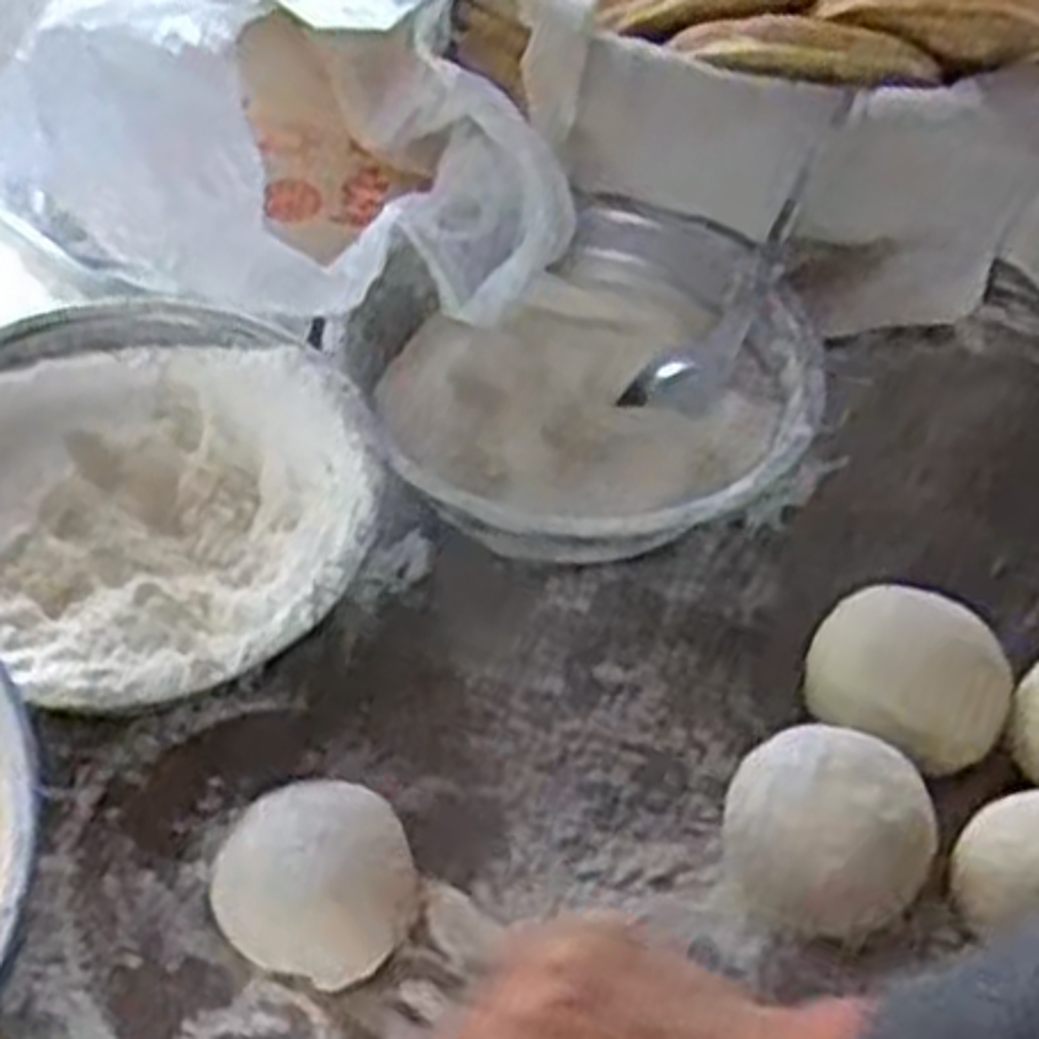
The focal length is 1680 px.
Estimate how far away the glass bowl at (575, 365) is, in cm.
67.7
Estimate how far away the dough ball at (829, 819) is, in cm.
56.2
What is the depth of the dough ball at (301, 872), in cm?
54.0
